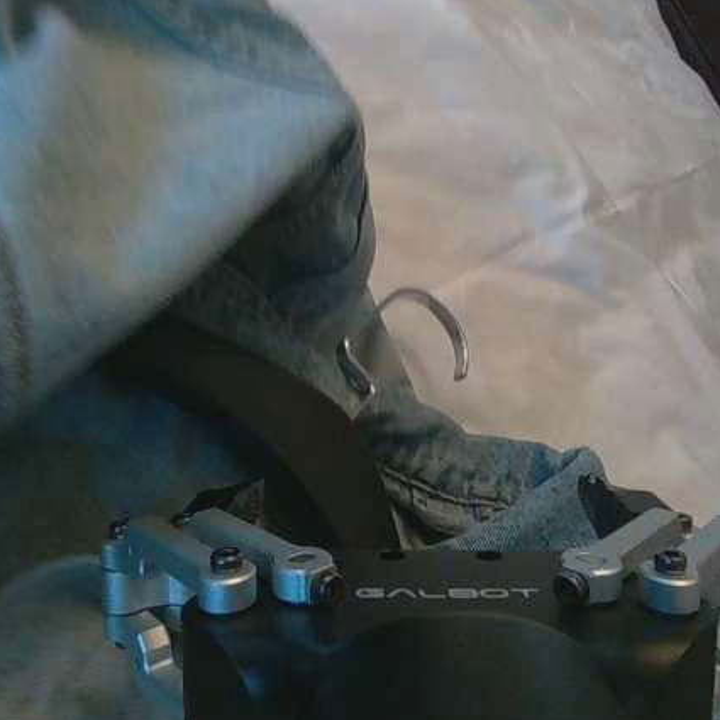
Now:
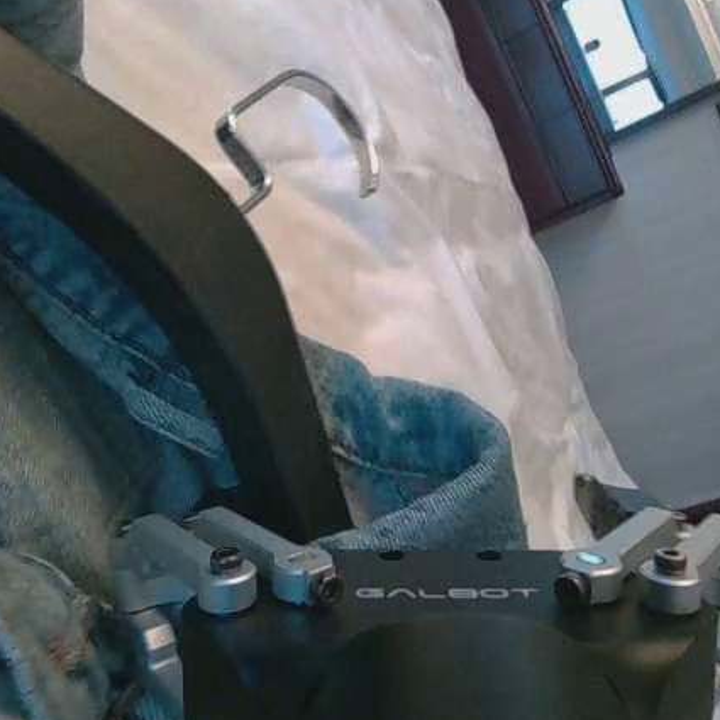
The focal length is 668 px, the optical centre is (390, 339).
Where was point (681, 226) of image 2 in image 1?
out of view
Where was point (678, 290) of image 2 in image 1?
out of view
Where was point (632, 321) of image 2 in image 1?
out of view
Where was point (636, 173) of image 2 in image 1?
out of view
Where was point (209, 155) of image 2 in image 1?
[458, 280]
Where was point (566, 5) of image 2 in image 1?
out of view
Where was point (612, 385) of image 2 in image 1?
out of view
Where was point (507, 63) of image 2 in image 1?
out of view
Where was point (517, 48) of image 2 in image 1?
out of view
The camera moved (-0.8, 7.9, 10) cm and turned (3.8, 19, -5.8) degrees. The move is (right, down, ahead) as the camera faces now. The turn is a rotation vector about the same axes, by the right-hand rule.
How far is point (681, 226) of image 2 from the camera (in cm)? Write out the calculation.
Match in image 1: out of view, so can't triangulate
Depth by eye ≈ 417.7 cm
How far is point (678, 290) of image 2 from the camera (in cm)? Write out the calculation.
Match in image 1: out of view, so can't triangulate
Depth by eye ≈ 429.2 cm
